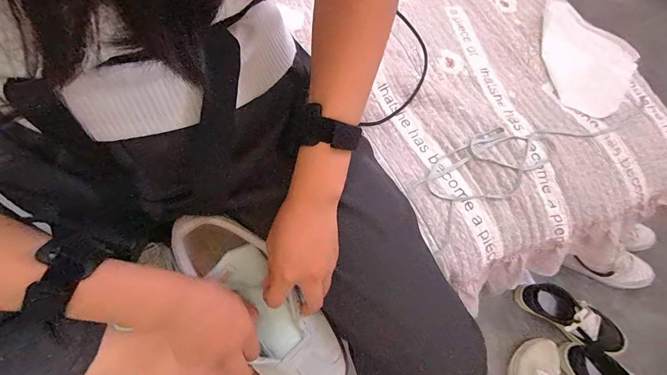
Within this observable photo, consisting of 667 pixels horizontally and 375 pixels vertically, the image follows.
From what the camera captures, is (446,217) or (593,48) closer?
(446,217)

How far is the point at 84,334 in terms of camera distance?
33.3 cm

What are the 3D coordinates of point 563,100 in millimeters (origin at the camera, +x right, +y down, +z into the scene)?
(363, -137, 509)

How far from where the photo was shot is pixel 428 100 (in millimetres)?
504

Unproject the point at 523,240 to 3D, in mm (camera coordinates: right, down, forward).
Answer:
(272, 76, 463)

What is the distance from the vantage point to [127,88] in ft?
0.82

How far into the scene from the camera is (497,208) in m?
0.45

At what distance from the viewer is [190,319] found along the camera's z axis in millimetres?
280

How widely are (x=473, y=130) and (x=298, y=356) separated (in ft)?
1.27

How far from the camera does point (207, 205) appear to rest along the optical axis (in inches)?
13.25

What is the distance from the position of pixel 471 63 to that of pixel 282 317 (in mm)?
488

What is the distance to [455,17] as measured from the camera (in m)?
0.58

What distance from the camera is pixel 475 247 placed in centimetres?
44.7

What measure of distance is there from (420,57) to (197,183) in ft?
1.34

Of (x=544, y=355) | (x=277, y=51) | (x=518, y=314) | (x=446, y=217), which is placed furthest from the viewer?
(x=518, y=314)

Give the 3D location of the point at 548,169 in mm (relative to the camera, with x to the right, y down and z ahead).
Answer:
(312, -26, 468)

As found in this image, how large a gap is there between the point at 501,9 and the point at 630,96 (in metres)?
0.26

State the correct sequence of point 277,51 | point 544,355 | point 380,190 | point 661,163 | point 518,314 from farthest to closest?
point 518,314, point 544,355, point 661,163, point 380,190, point 277,51

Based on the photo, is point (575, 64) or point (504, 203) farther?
point (575, 64)

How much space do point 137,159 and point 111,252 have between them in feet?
0.32

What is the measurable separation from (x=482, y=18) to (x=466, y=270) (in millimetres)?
450

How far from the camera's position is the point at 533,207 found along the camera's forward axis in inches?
18.08
